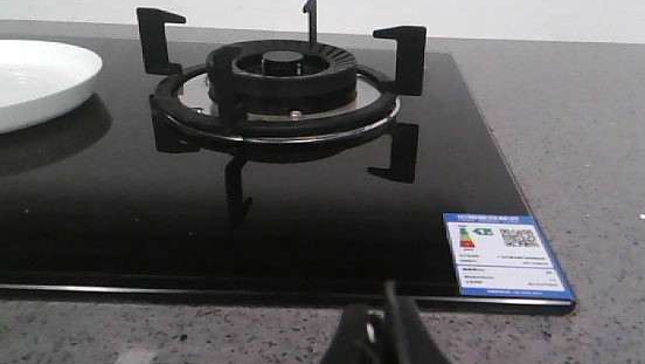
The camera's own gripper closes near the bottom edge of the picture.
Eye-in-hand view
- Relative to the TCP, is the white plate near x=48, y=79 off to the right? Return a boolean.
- false
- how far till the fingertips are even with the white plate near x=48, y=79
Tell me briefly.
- 13.5 inches.
